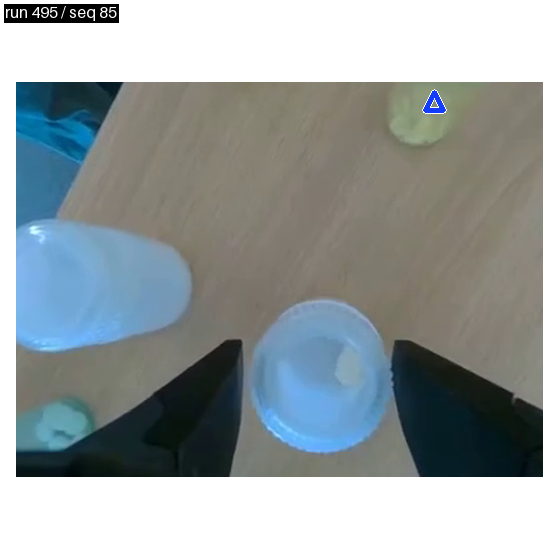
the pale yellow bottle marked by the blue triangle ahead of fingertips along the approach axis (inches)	2.3
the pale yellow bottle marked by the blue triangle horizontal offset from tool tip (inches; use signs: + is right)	1.7
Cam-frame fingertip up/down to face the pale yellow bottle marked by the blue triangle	up
